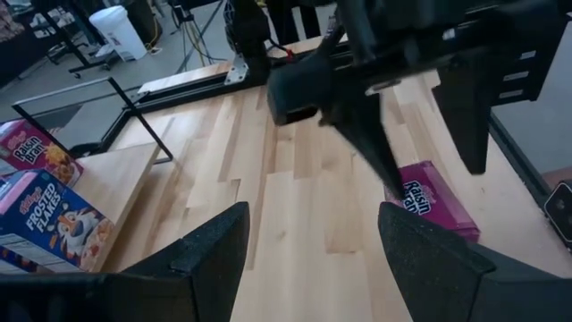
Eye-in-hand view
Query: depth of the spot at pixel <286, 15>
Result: Estimated at 93.3 centimetres.
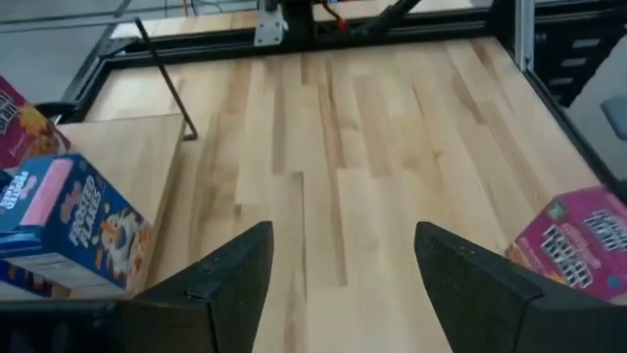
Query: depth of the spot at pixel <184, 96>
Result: Estimated at 53.4 centimetres.
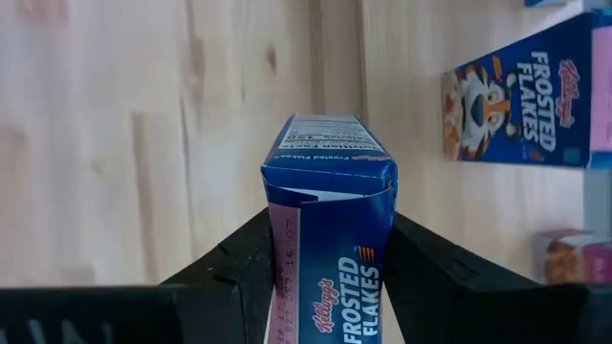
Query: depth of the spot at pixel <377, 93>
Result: Estimated at 25.1 centimetres.
